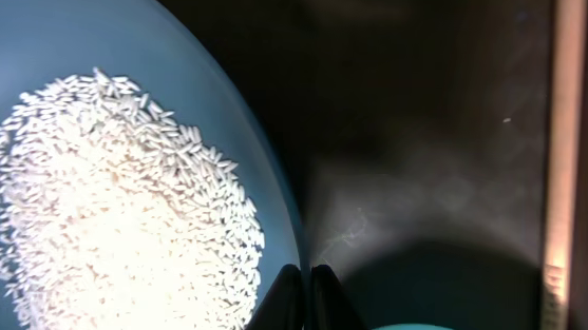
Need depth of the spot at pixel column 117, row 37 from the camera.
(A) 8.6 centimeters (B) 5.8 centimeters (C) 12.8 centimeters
C

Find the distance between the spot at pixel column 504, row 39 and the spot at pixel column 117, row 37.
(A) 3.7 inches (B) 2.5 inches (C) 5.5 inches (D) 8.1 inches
C

